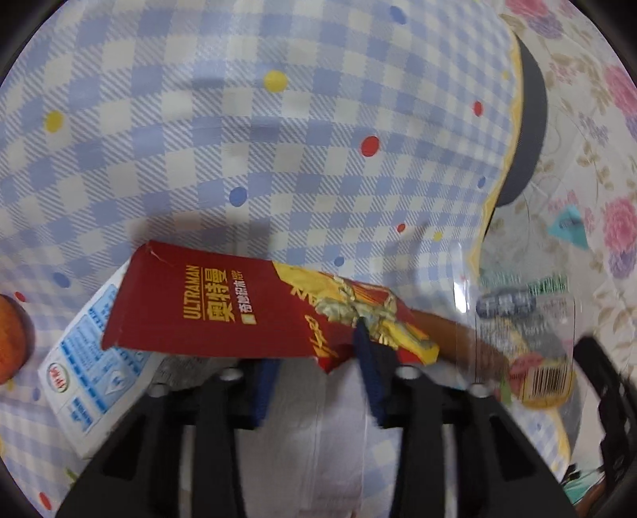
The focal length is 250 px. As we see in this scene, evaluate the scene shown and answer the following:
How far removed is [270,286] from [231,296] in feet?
0.087

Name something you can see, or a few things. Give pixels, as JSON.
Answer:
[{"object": "wrapper", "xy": [530, 319]}]

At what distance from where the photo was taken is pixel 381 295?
19.4 cm

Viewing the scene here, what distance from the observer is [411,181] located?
0.180m

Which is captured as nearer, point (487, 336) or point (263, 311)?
point (263, 311)

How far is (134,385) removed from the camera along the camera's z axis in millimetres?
78

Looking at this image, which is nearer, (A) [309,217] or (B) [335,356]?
(B) [335,356]

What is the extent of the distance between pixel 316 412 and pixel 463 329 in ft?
0.513

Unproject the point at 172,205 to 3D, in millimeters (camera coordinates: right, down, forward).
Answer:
(-77, -34, 111)

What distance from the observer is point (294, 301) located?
0.429ft

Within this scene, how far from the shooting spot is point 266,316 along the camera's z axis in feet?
0.364

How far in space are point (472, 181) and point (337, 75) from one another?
0.594 feet

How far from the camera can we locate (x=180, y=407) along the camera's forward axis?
0.064 m

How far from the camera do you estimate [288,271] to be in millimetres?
156

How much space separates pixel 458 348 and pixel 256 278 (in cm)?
17.5

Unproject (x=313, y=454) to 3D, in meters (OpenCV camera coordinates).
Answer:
(-0.002, 0.102, 0.108)

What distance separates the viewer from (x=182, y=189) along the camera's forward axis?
10.9cm

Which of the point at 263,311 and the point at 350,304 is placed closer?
the point at 263,311
